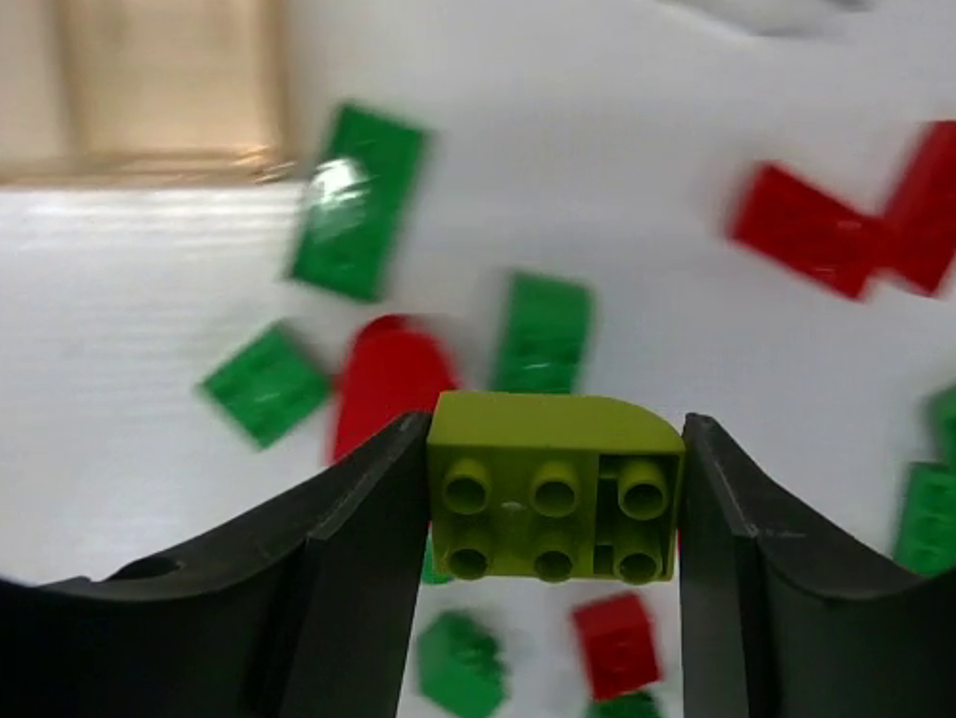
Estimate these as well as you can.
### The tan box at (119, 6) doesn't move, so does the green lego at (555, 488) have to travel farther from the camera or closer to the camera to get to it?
farther

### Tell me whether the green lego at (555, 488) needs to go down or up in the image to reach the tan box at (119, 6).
up

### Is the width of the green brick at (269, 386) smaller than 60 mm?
Yes.

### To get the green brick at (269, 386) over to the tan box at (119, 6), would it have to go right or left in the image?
left

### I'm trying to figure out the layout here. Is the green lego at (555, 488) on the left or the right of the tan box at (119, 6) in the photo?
right

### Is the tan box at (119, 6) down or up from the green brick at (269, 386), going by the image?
up

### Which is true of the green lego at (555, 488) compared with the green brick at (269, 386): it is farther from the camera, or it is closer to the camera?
closer

